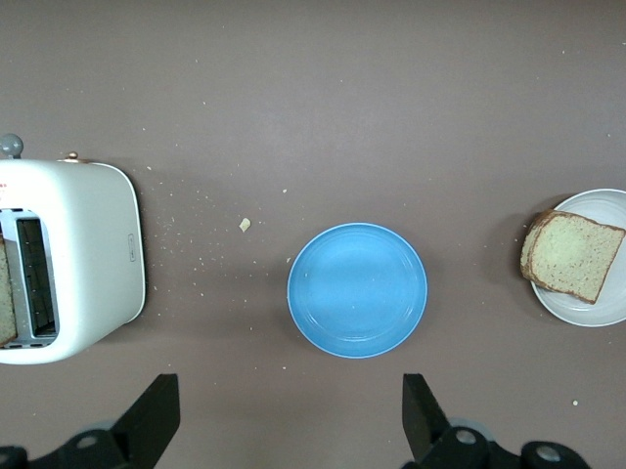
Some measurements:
nearest pick (the toaster at x=83, y=260, the surface at x=462, y=95): toaster at x=83, y=260
greater camera distance (the surface at x=10, y=347, the surface at x=115, y=163): surface at x=115, y=163
distance from camera to the surface at x=82, y=345 (centimeters): 41.8
distance the toaster at x=83, y=260 to the beige plate at x=597, y=311 (centimeters): 68.5
depth of the beige plate at x=597, y=311 (centimeters): 55.2
the surface at x=169, y=119 camera distance (centimeters): 52.9
measured depth of the surface at x=517, y=238 (centimeters): 55.1
